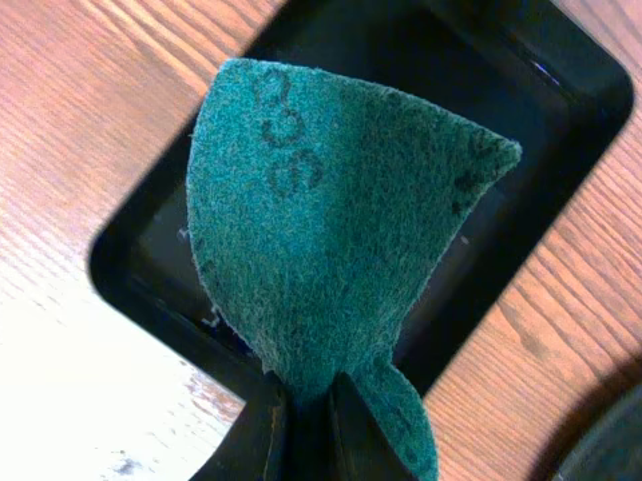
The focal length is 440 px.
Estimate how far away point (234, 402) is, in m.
0.262
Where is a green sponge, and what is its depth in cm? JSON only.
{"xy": [343, 174], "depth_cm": 8.6}
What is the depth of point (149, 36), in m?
0.249
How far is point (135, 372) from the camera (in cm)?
25.5
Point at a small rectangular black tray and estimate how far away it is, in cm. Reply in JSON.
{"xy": [494, 58], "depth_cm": 26.7}
